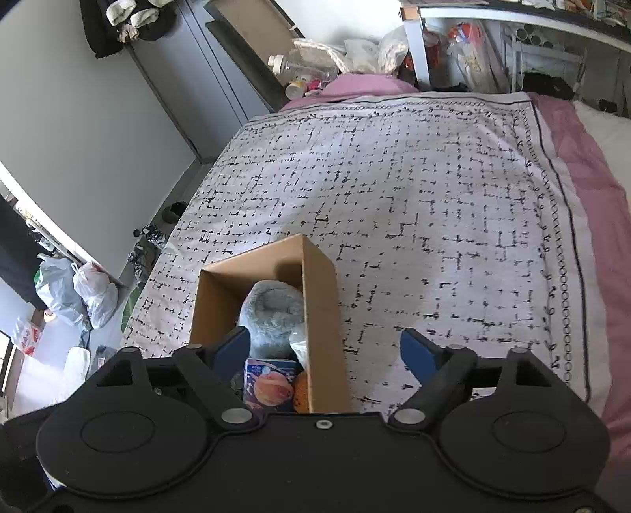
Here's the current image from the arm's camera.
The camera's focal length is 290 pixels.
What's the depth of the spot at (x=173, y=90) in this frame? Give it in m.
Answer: 1.265
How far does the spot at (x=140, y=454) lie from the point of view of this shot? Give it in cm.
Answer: 3.8
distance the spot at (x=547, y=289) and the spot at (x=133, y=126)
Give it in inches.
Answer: 69.2
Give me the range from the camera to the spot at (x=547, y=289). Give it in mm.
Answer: 282
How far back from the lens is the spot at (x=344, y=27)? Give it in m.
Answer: 0.859
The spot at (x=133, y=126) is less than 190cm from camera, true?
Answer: Yes.
